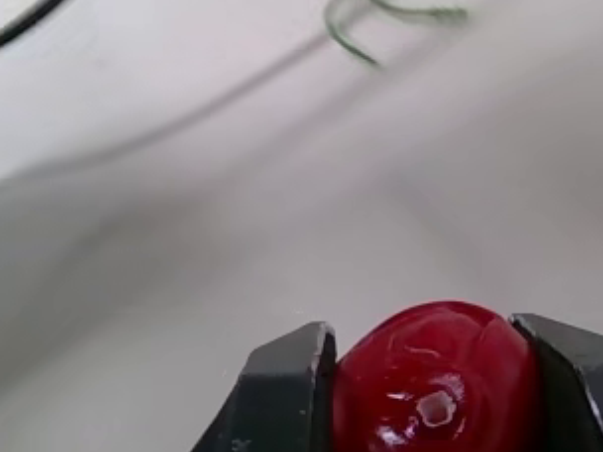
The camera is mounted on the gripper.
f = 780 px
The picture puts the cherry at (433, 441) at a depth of 0.074 m.
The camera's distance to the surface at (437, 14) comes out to 0.276 m.
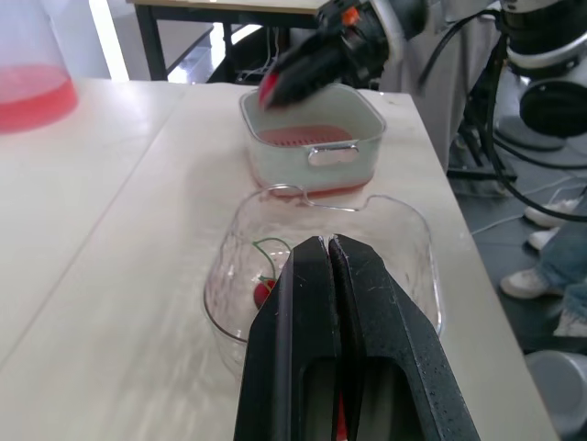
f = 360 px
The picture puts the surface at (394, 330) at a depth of 0.061 m.
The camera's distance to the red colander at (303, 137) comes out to 0.476 m.
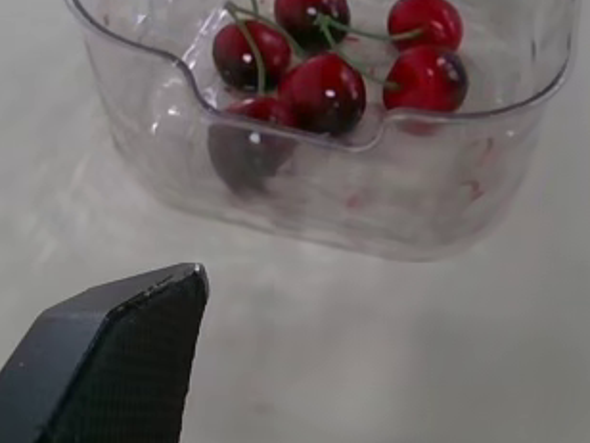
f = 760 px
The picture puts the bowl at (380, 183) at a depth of 0.268 m.
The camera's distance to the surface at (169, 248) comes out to 0.252 m.
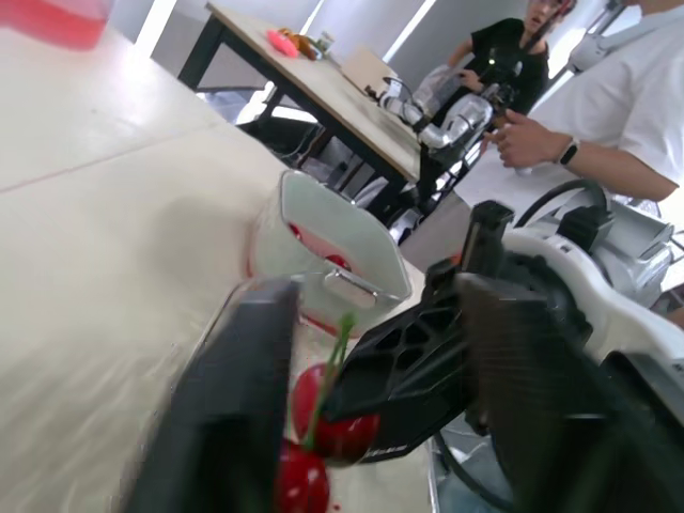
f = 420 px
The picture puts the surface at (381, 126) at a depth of 1.481 m.
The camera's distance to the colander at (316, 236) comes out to 0.493 m.
